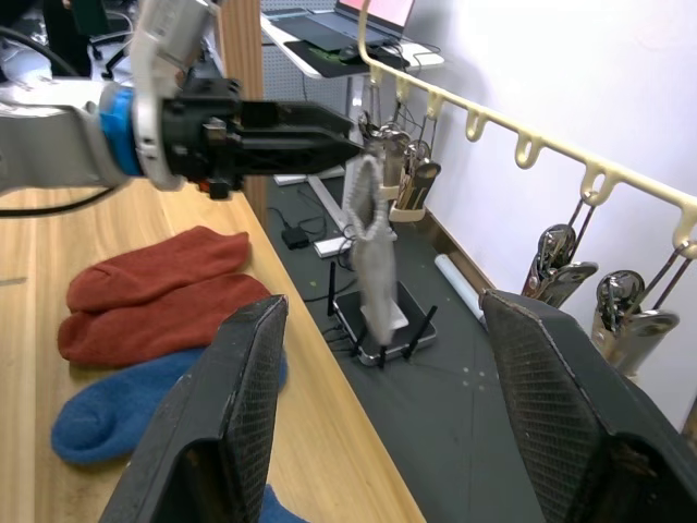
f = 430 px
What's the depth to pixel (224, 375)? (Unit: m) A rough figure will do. Roughly 0.07 meters
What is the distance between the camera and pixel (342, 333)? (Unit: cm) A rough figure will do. Roughly 117 centimeters
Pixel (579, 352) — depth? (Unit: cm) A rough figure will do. Roughly 7 centimeters
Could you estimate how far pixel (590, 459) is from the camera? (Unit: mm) Roughly 60 millimeters
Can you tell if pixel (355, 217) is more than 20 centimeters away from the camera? Yes
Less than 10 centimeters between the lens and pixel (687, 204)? No
